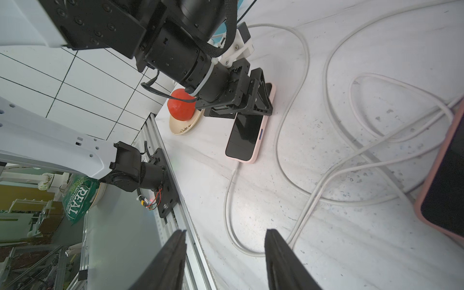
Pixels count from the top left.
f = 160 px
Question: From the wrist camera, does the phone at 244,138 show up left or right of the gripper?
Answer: right

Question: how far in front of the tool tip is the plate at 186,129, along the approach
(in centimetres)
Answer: 35.8 centimetres

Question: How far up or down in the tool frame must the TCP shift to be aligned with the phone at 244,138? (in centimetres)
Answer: 4.1 centimetres down

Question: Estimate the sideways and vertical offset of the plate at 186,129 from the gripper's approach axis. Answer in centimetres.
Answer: 11.2 centimetres left; 7.8 centimetres down

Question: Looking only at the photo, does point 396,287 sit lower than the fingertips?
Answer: yes

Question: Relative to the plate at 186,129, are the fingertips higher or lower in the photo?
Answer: lower

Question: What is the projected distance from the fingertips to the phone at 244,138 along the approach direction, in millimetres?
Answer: 224 millimetres

